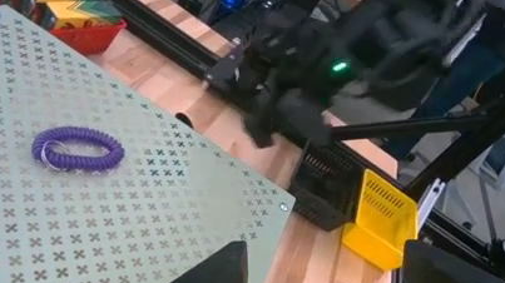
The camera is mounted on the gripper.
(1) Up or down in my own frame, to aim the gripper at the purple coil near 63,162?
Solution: down
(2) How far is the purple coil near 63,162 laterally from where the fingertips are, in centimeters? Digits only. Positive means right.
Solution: -17.1
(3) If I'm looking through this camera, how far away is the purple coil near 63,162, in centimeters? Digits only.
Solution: 28.1
